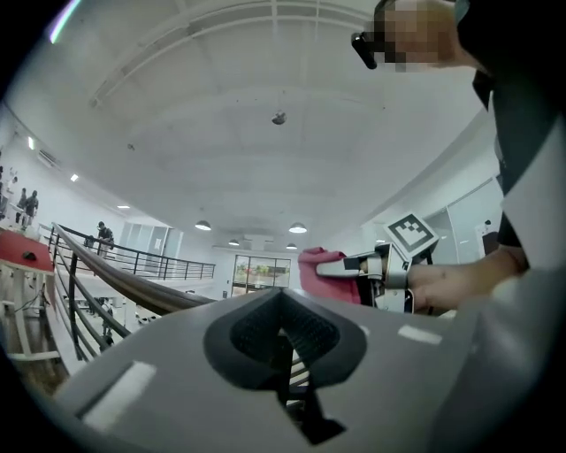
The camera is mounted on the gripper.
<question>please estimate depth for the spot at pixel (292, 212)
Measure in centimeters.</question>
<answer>507.6</answer>
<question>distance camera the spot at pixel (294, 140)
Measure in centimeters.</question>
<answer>243.0</answer>
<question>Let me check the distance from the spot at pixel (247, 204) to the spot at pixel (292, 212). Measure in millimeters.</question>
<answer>1709</answer>
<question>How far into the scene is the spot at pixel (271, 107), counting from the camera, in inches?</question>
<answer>71.2</answer>
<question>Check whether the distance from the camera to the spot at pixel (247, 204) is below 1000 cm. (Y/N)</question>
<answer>Y</answer>
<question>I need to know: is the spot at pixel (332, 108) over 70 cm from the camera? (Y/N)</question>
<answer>Y</answer>
